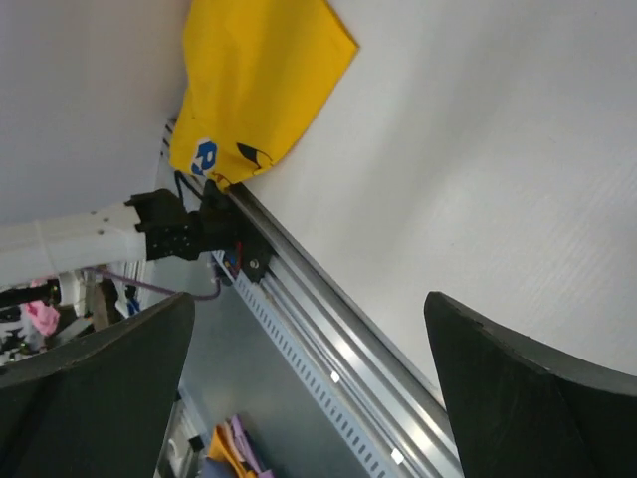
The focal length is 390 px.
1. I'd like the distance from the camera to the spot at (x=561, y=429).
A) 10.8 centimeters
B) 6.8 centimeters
B
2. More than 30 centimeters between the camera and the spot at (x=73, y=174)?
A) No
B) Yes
B
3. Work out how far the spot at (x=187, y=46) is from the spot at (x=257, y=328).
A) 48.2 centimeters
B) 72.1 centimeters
A
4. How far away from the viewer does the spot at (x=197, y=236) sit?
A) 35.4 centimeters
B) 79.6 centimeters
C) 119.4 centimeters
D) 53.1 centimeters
D
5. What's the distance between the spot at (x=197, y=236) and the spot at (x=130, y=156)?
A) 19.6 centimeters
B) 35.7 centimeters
B
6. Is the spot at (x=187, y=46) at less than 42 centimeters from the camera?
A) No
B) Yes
A
